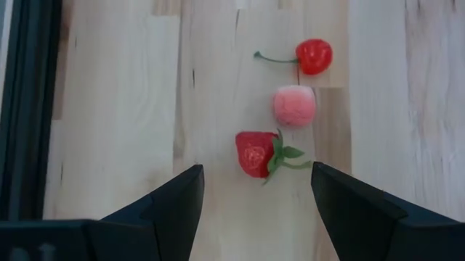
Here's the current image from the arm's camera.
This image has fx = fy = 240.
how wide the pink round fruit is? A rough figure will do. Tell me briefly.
It measures about 3 centimeters.
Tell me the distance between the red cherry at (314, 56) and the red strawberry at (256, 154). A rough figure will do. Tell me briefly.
I get 8 centimeters.
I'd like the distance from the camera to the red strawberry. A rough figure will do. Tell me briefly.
I'd estimate 14 centimeters.
